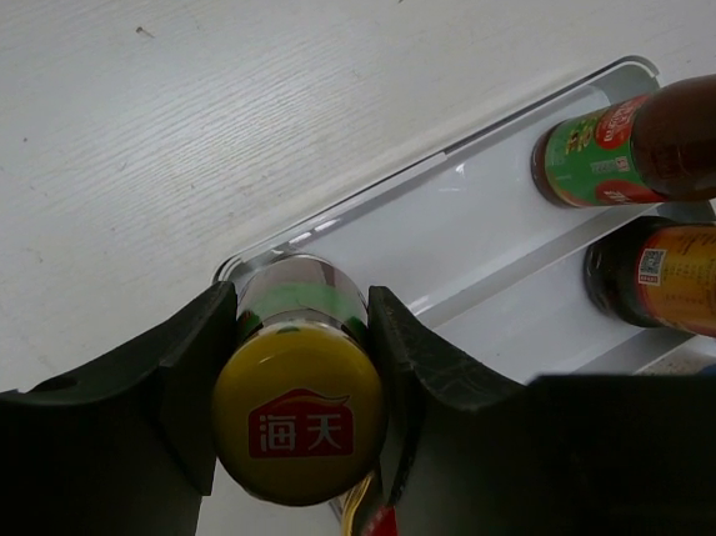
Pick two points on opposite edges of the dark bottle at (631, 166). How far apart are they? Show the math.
Physical size ≈ 4.8 cm
Endpoints: (628, 100), (634, 203)
Size in pixels = sqrt((634 - 628)^2 + (203 - 100)^2) = 103 px
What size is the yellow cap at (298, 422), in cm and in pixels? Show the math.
Physical size ≈ 3.4 cm
Endpoints: (298, 322), (298, 505)
Size in pixels = 505 - 322 = 183 px
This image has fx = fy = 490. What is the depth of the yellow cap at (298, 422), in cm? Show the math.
Depth = focal length * physical size / size in pixels = 490 * 3.4 / 183 = 9.1 cm
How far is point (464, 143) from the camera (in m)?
0.25
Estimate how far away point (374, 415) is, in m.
0.09
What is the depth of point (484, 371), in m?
0.08
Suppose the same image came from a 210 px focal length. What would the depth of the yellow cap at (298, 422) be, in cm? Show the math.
Depth = focal length * physical size / size in pixels = 210 * 3.4 / 183 = 3.9 cm
